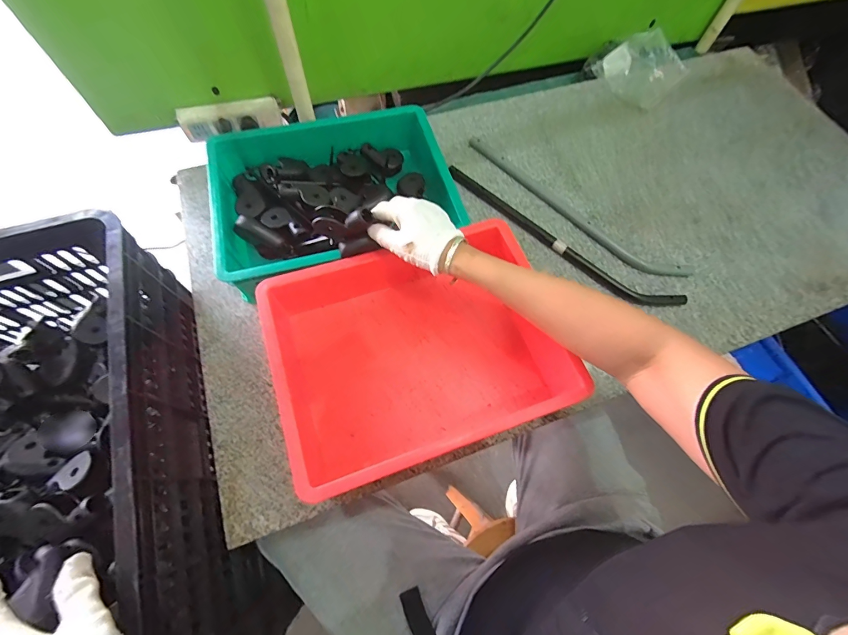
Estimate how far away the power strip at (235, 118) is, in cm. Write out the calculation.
Opposite edges: (179, 127), (281, 112)
Physical size ≈ 19.0 cm
Size in pixels = √((281 − 179)² + (127 − 112)²) = 103 px
Focal length ≈ 380 px
Depth = focal length × physical size / size in pixels = 380 × 19.0 / 103 = 70.1 cm
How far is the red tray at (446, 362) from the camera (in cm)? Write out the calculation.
Opposite edges: (292, 482), (586, 368)
Physical size ≈ 42.1 cm
Size in pixels = √((586 − 292)² + (482 − 368)²) = 315 px
Depth = focal length × physical size / size in pixels = 380 × 42.1 / 315 = 50.8 cm
